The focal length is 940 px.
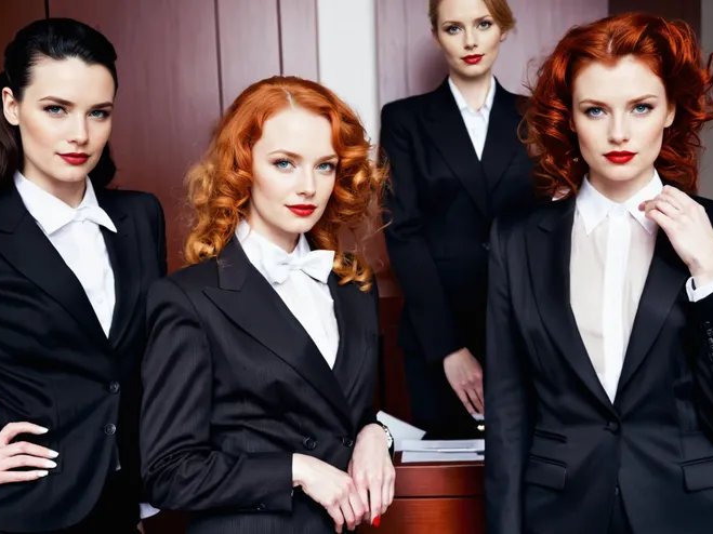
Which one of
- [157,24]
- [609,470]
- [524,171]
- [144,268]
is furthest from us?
[157,24]

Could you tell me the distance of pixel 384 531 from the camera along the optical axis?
2.19 meters

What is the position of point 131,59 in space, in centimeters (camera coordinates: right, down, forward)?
(-92, -85, 382)

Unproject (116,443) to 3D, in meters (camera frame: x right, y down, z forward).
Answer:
(-0.55, 0.40, 2.14)

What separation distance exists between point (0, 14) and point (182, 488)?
2767 millimetres

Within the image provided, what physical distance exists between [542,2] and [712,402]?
233cm

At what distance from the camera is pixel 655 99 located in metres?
1.87

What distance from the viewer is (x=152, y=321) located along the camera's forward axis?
6.00 ft

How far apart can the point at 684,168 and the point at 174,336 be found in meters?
1.14

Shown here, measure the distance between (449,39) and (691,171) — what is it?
3.51ft

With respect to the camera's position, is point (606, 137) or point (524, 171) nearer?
point (606, 137)

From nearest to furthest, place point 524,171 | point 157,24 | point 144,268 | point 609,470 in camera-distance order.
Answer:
1. point 609,470
2. point 144,268
3. point 524,171
4. point 157,24

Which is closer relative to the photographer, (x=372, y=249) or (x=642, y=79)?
(x=642, y=79)

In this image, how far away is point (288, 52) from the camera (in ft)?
12.5

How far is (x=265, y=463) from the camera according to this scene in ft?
5.79

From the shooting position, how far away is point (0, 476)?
198 cm

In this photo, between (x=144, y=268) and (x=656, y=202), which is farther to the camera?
(x=144, y=268)

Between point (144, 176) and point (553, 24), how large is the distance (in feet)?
5.82

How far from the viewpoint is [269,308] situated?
6.12ft

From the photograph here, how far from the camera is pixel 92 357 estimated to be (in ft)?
6.81

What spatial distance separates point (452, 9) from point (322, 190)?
1.16 meters

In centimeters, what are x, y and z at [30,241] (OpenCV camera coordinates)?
(-72, -6, 207)

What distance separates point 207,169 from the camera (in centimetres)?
200
